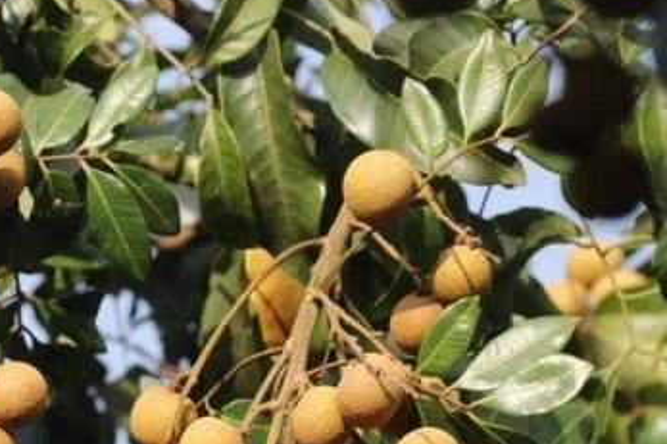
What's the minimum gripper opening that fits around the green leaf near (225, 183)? approx. 0.02 m
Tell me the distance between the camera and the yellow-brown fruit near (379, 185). approx. 1.13 m
